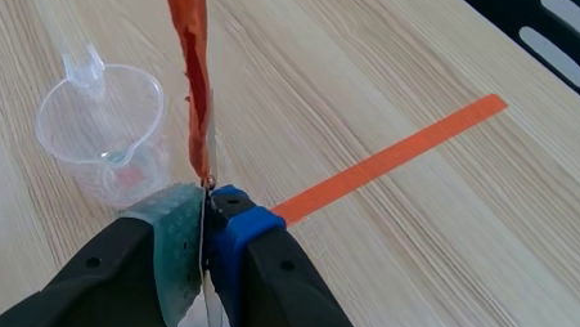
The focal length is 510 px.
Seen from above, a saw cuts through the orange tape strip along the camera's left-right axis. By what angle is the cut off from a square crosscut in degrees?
59
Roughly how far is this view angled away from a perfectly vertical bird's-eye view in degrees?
33
